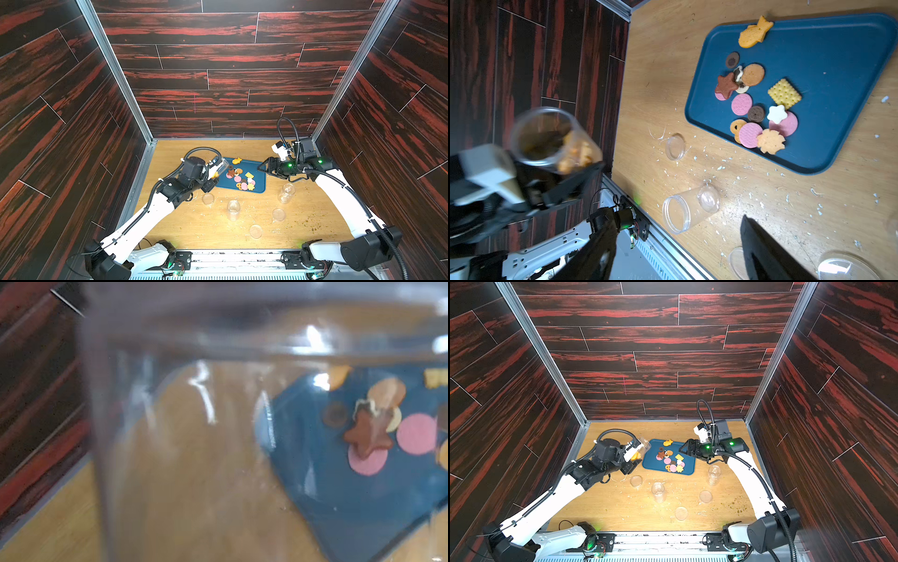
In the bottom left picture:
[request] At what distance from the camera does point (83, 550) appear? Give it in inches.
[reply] 19.6
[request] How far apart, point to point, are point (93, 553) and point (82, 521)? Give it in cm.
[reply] 4.9
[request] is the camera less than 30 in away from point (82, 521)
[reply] Yes.
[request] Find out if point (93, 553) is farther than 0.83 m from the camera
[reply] No.
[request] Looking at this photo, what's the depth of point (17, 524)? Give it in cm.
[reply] 57.9
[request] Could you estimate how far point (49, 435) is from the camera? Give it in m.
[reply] 0.542
